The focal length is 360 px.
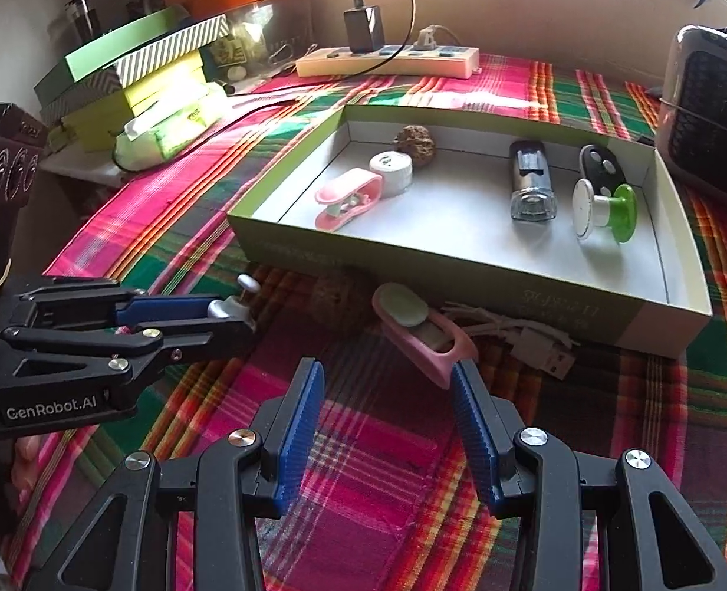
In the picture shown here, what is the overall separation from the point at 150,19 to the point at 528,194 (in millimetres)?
599

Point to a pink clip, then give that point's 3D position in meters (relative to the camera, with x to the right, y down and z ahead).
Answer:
[422, 335], at (0.023, 0.016, 0.139)

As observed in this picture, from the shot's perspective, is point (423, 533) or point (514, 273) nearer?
point (423, 533)

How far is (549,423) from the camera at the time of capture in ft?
0.409

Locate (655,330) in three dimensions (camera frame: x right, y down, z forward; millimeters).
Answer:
(124, 17, 117)

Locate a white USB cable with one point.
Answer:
(528, 338)

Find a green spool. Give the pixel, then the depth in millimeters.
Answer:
(605, 209), 156 millimeters

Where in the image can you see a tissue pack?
(174, 129)

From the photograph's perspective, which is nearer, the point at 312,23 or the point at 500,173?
the point at 500,173

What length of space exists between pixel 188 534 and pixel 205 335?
88 millimetres

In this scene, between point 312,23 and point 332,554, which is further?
point 312,23

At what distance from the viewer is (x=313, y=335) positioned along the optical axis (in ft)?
0.563

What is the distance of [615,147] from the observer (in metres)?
0.188

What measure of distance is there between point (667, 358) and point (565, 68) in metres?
0.465

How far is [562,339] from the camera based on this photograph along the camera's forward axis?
0.428 ft

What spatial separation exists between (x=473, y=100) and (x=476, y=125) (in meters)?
0.109

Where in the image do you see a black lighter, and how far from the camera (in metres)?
[529, 179], 0.185 metres

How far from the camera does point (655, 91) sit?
0.301 metres

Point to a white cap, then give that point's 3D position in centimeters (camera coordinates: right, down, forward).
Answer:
[391, 170], at (1.7, -7.6, 21.3)

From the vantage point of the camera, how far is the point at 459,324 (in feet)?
0.514

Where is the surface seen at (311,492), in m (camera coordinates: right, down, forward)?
(-0.021, 0.076, 0.125)

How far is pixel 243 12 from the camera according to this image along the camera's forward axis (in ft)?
1.415

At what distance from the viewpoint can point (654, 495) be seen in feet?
0.162
